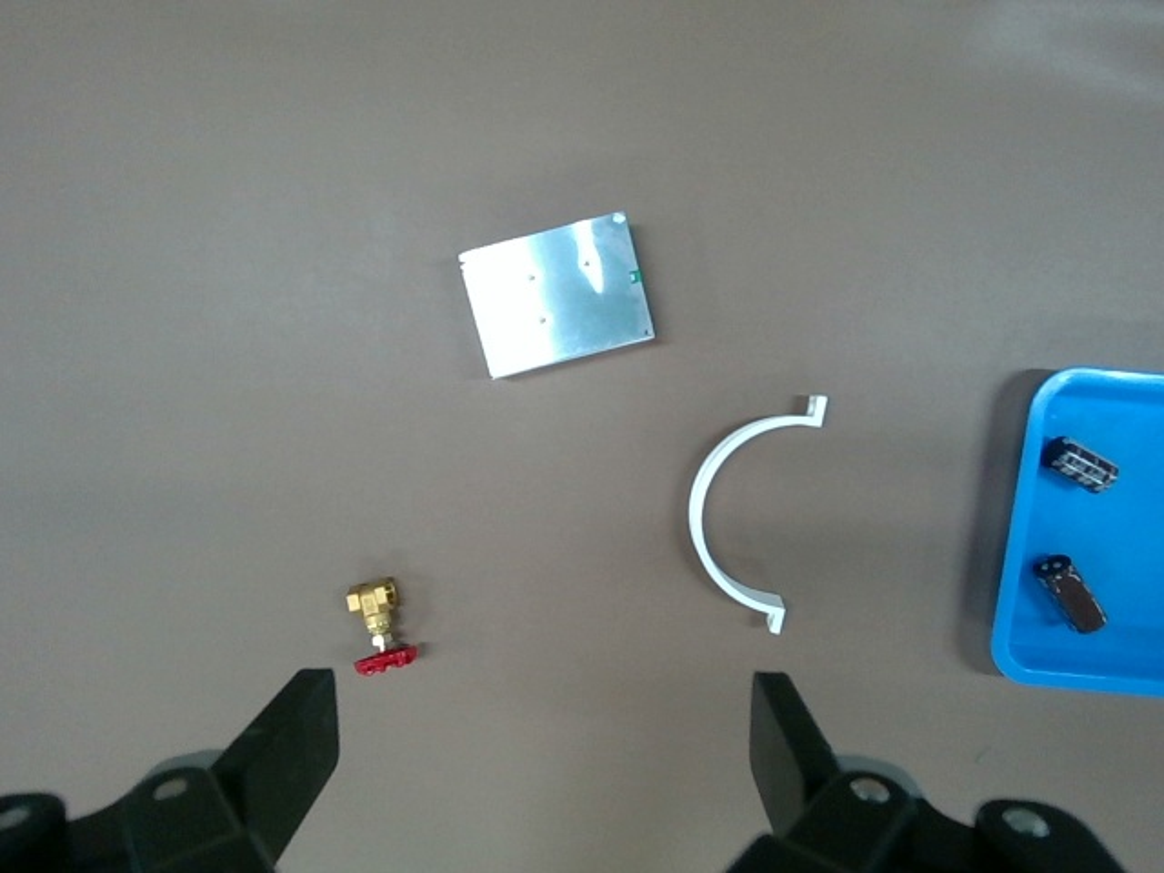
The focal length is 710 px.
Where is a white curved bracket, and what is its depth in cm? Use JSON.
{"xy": [761, 601], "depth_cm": 58.2}
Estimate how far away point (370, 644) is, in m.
0.615
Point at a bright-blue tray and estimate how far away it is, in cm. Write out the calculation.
Pixel: (1110, 410)
Edges: (1077, 370), (1077, 688)
Size in the image = 688 - 370 = 318 px
Real size ≈ 26.5 cm
Distance from the camera = focal length * real size / size in the image = 710 * 26.5 / 318 = 59.2 cm
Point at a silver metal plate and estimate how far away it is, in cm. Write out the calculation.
Pixel: (555, 295)
Edges: (475, 315), (639, 274)
Size in the image = sqrt((639 - 475)^2 + (315 - 274)^2) = 169 px
Real size ≈ 13.0 cm
Distance from the camera = focal length * real size / size in the image = 710 * 13.0 / 169 = 54.6 cm
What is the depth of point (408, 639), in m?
0.614
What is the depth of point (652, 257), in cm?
57.2
